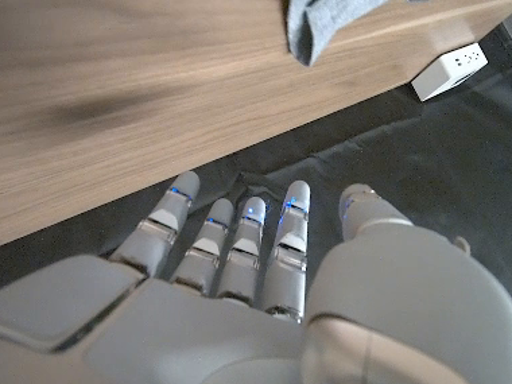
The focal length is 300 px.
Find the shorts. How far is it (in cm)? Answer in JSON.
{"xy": [355, 3], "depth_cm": 22.6}
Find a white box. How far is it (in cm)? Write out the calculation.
Pixel: (452, 68)
Edges: (415, 90), (481, 50)
Span in the image = √((481 - 415)² + (90 - 50)²) = 77 px
Physical span ≈ 14.4 cm
Distance from the camera = focal length · physical span / span in the image = 300 · 14.4 / 77 = 56.1 cm
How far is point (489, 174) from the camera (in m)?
0.595
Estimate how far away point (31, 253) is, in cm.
30.3
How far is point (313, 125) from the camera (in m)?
0.475
